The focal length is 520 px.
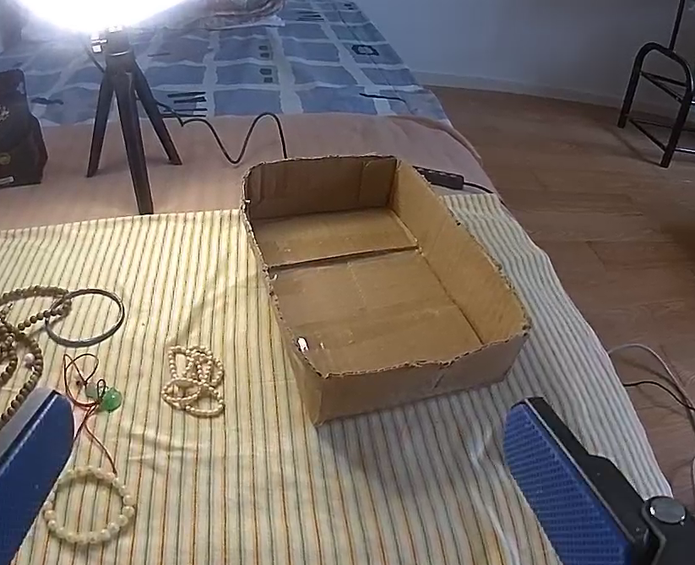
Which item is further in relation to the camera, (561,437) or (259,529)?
(259,529)

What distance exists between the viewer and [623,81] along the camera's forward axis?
1915 mm

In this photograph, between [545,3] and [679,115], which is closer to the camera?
[679,115]

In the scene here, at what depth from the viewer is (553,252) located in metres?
1.11

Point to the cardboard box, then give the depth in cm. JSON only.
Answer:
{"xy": [482, 373], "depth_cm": 36.8}

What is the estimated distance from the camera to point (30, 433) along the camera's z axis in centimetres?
8.3

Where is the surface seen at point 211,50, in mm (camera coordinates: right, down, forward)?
(-287, -503, 1020)

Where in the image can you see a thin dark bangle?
(87, 316)

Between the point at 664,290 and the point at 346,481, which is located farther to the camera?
the point at 664,290

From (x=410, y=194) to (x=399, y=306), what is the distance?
0.13 m

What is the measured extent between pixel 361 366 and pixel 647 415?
672mm

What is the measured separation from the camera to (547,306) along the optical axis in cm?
47.9

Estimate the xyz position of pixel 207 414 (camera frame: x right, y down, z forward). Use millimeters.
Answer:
(-96, 94, 348)

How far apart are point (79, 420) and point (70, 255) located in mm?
195

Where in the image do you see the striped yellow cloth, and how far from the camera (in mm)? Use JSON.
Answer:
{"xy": [279, 542], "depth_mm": 286}

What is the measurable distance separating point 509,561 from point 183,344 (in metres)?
0.28

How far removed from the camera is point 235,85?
862mm

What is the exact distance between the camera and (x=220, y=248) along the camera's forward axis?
0.49 meters

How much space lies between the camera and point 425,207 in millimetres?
494

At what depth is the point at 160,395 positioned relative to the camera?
35.1 centimetres
